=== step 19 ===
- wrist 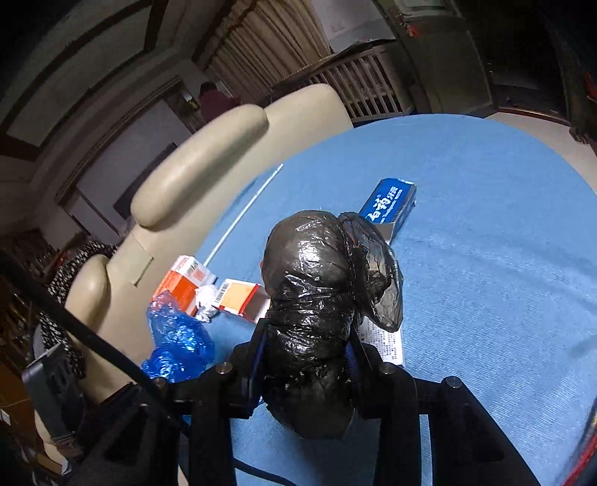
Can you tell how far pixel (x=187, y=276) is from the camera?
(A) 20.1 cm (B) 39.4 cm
B
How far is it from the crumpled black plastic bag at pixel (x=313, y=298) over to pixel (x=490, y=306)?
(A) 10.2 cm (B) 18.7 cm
B
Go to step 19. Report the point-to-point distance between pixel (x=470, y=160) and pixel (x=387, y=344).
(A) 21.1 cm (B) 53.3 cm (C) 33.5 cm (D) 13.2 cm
C
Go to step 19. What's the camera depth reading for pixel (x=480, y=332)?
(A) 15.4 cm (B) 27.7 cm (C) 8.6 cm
A
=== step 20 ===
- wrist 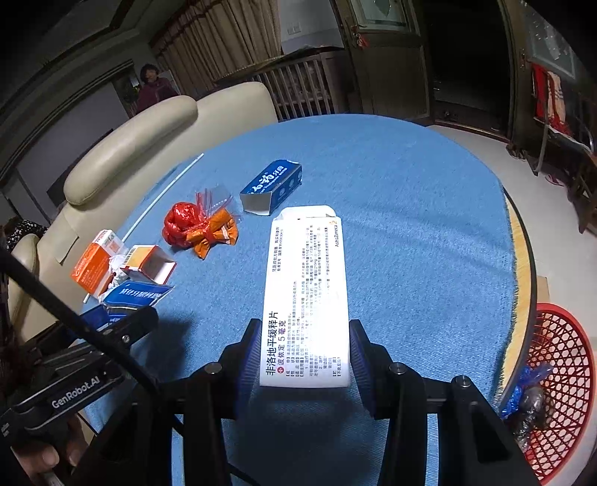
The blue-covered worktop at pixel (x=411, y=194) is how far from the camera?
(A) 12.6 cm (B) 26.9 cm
B
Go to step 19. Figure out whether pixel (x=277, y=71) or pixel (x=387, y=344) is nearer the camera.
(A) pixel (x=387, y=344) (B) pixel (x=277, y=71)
A
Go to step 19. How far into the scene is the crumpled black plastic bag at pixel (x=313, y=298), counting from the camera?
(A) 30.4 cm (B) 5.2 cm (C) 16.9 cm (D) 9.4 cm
D
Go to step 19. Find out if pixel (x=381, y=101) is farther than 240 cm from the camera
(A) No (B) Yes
A
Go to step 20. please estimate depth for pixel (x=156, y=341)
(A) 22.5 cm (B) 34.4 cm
A
